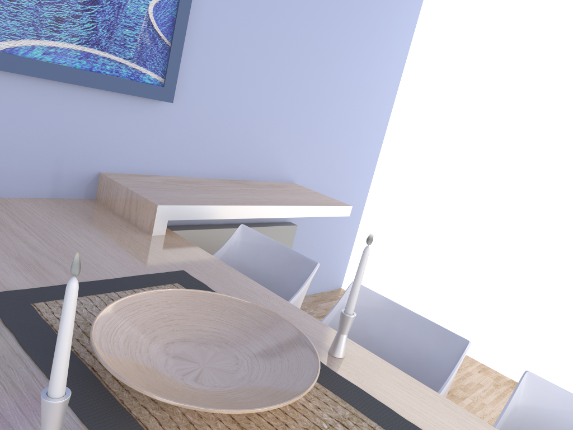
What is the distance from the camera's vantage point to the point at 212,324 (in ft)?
4.07

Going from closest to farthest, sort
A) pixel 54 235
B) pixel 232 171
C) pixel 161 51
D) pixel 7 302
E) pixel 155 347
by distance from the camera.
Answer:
pixel 155 347 → pixel 7 302 → pixel 54 235 → pixel 161 51 → pixel 232 171

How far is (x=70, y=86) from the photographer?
76.7 inches

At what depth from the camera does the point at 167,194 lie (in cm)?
207

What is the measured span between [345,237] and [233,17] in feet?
6.28

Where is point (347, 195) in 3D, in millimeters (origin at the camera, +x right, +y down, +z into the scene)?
(445, -140, 3601)

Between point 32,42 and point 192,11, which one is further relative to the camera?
point 192,11

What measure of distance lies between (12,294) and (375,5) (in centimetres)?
272

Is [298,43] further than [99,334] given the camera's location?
Yes

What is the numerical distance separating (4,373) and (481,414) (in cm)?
242

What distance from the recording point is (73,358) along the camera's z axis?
1029 millimetres

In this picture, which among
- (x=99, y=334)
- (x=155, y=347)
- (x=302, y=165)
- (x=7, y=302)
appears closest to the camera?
(x=99, y=334)

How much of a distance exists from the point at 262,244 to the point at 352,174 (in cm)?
166

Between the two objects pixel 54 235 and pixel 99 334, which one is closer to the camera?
pixel 99 334

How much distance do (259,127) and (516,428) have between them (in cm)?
192

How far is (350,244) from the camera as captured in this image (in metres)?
3.85

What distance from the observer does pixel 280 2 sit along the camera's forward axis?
256 cm

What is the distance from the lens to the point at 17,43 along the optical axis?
1.70 m

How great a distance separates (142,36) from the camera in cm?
202

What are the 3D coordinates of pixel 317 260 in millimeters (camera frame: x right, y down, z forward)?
(225, 330, 3595)

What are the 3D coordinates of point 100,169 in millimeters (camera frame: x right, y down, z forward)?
(-807, -195, 2152)

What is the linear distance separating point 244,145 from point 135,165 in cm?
66

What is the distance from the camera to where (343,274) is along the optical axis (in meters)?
3.93
